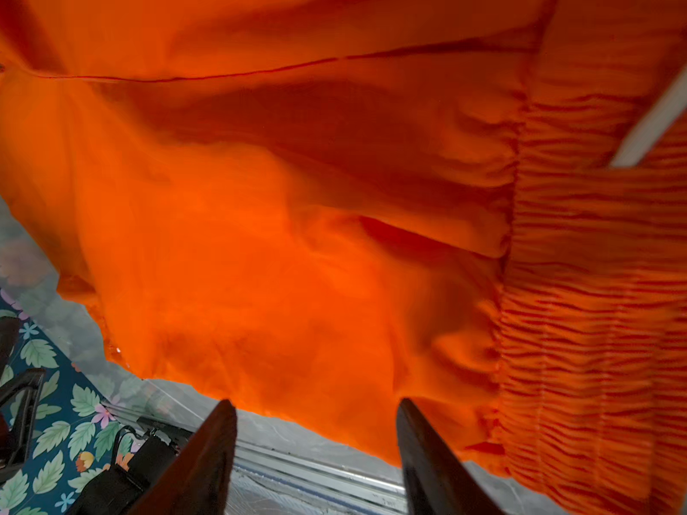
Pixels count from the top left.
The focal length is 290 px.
Lateral offset direction of the crinkly waistband located at x=595, y=312 relative to the TCP: left or right? Reply in plain English. Answer: The answer is right.
How far forward, along the gripper's axis, is the crinkly waistband located at x=595, y=312 from the tips of the jaws? Report lengths in centimetres. Reply in plain English. Answer: It's 1.0 cm.
From the wrist camera's point of view, how high or low is the crinkly waistband located at x=595, y=312 relative to the gripper's aim? Report lengths in centimetres. Reply in plain English. Answer: Nudge it 3.0 cm up.
